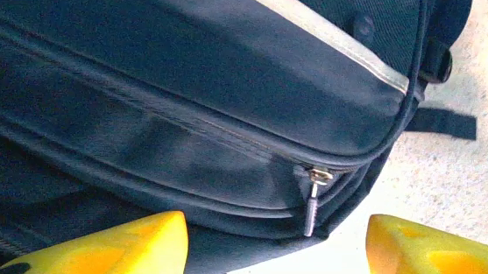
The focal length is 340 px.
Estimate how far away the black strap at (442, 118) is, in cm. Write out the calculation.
Physical size ≈ 2.4 cm
Endpoints: (440, 133), (444, 109)
Apparent size = sqrt((444 - 440)^2 + (133 - 109)^2) = 24 px
Depth = focal length * physical size / apparent size = 340 * 2.4 / 24 = 34.0 cm
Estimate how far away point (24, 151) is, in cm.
13.1
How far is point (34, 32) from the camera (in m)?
0.111
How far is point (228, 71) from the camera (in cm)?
13.6
